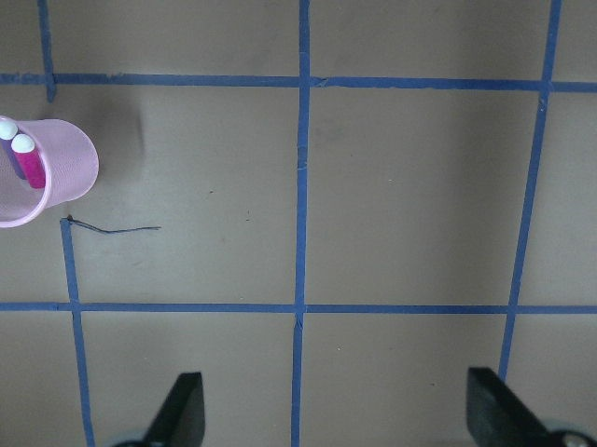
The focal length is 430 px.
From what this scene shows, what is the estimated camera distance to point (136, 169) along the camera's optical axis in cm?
44.0

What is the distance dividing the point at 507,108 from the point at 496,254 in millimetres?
153

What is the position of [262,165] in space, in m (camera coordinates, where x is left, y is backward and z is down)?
(0.038, -0.441, -0.059)

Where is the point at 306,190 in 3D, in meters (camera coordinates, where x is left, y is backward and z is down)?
(-0.006, -0.448, -0.034)

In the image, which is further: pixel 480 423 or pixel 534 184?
pixel 534 184

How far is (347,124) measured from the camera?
0.432 meters

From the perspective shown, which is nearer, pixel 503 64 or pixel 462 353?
pixel 503 64

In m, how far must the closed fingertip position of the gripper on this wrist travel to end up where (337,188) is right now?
0.304

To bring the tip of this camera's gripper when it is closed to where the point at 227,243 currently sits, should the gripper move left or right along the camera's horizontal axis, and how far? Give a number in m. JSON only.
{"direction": "left", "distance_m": 0.090}

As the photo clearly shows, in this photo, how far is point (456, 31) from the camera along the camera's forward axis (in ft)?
1.354

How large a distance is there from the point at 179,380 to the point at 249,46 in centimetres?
35.1

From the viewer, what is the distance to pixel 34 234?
0.456m

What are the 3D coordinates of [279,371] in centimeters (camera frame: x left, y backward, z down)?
(2.4, -50.0, 17.0)

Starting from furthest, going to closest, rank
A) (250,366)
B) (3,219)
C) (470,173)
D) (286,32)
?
(250,366) > (470,173) > (286,32) > (3,219)

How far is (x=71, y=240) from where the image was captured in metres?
0.458

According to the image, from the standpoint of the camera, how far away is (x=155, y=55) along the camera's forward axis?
1.358ft

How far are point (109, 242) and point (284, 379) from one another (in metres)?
0.248

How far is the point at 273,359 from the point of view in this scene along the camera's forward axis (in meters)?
0.496

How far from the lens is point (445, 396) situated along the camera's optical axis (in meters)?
0.511

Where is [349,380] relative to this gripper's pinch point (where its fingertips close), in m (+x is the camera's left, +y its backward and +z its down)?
(-0.045, -0.344, 0.125)

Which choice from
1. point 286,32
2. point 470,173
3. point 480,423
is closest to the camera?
point 480,423

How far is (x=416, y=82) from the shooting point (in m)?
0.423

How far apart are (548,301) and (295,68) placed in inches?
14.69

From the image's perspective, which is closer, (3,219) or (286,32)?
(3,219)

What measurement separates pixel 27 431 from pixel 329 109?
1.692 feet

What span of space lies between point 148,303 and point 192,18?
0.297 m

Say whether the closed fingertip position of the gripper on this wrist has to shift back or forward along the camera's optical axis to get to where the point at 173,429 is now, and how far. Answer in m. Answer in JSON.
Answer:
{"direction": "back", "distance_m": 0.048}
